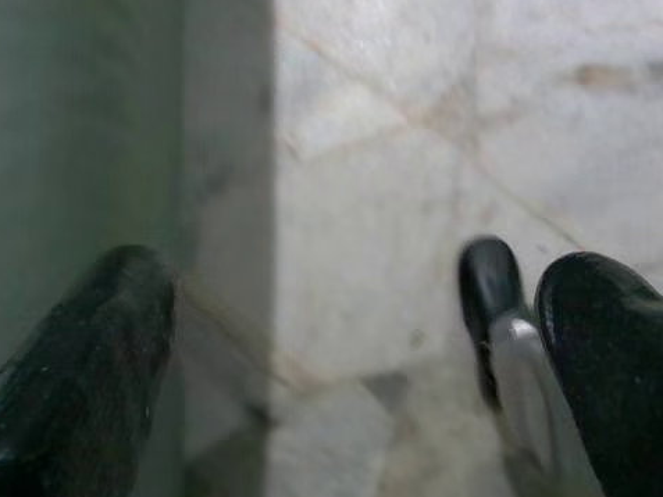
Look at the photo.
Tell me the distance from the viewpoint to the spot at (647, 53).
Approx. 62.7 cm

How far is the spot at (574, 364) from where the picture was taken?
Approx. 9.0 cm

Quick check: how far is the spot at (159, 349) from the spot at (574, 364)?
Approx. 6.5 cm

At what distance from the camera does the spot at (313, 260) appear?
Approx. 69.4 cm

Relative to the camera, is the spot at (655, 476) nearer than the spot at (485, 89)? Return a boolean.
True

Which one is farther, camera-wise: the spot at (159, 349) or the spot at (583, 168)?
The spot at (583, 168)

How far is the spot at (313, 260) to the spot at (655, 476)?
Approx. 62.7 cm

Measure the straight-line distance from the spot at (485, 89) to the spot at (583, 168).
Approx. 14.2 cm

